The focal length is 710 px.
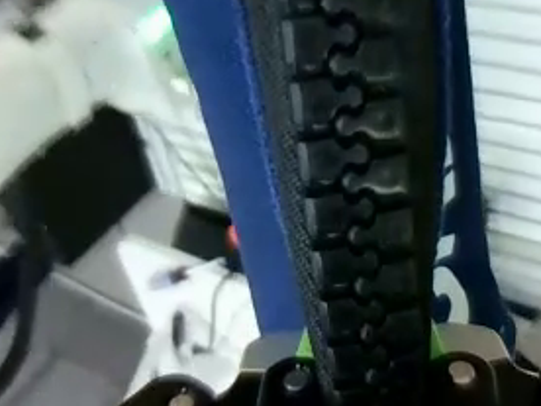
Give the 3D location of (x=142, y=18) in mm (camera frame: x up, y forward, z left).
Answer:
(185, 706, 133)

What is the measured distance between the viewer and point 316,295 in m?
0.09

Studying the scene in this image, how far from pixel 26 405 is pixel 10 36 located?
2962mm

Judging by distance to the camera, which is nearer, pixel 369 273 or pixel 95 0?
pixel 369 273

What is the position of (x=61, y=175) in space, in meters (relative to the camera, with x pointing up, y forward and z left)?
(0.069, 1.997, 0.600)

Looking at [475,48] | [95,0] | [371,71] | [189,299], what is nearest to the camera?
[371,71]

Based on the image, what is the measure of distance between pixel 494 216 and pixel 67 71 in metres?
0.46

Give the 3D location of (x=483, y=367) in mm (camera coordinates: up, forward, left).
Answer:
(-27, 108, -33)

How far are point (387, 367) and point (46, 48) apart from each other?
620 mm

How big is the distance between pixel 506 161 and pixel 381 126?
2.066 ft

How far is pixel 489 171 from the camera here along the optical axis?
0.69 m

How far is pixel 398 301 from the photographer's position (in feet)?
0.30

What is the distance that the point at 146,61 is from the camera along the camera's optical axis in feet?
2.37

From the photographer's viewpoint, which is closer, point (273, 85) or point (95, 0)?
point (273, 85)

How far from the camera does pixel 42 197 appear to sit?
6.534 feet

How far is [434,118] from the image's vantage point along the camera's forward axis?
0.260 ft

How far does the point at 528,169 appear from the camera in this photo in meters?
0.66

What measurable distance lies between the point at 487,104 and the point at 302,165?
1.965ft

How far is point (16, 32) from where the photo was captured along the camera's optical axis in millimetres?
662

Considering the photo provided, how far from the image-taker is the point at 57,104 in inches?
25.88

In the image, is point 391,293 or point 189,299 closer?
point 391,293

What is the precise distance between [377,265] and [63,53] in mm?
624

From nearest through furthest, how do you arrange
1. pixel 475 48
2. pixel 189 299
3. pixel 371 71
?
pixel 371 71, pixel 475 48, pixel 189 299
